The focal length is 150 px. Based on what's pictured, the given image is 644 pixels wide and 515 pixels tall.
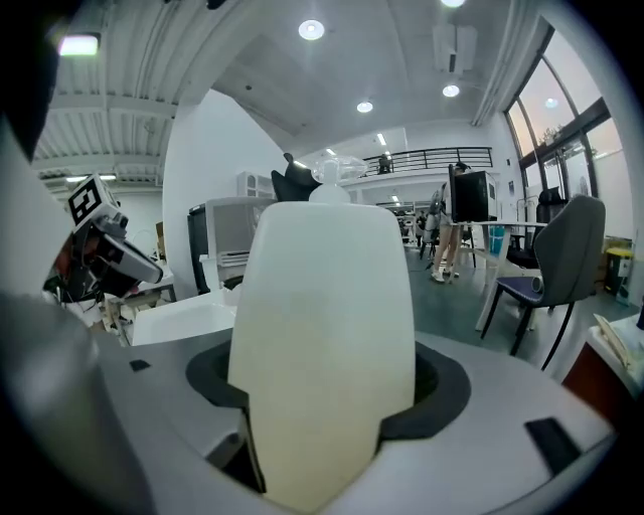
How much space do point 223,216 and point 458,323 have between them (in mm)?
1704

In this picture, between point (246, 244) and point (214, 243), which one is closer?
point (214, 243)

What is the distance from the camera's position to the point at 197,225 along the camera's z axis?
1228 mm

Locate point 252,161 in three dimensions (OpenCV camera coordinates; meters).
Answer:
(-1.410, -1.808, 2.598)

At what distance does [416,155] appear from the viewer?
4274 millimetres

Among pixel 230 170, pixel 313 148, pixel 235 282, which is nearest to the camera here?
pixel 235 282

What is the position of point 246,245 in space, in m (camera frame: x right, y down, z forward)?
(-0.449, -0.038, 0.831)

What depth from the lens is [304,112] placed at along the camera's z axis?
14.585 feet

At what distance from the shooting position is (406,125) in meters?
4.289

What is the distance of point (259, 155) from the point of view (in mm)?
2738

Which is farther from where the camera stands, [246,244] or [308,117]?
[308,117]

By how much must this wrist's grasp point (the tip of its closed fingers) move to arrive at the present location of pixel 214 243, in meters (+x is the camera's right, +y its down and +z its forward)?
(-0.581, -0.099, 0.618)

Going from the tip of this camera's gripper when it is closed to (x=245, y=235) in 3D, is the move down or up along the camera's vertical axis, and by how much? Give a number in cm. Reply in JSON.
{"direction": "up", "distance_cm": 14.8}

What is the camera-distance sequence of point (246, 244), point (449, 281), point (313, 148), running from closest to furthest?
point (246, 244)
point (449, 281)
point (313, 148)

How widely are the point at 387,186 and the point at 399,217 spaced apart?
1.219 m

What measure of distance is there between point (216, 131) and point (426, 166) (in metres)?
5.781

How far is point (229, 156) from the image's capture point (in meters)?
2.082

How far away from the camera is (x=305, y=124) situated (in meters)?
5.035

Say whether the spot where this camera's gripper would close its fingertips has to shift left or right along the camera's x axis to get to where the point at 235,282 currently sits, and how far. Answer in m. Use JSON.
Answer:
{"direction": "left", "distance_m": 0.194}

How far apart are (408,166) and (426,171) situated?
0.728 metres

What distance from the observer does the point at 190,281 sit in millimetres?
1315

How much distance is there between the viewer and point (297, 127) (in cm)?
520.1

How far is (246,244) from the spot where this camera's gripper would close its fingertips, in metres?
0.853

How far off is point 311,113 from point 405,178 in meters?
4.199

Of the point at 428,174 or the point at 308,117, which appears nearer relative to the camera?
the point at 428,174

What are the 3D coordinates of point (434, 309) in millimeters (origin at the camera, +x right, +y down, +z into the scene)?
(988, 507, 1133)

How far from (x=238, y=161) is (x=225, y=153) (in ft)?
1.084
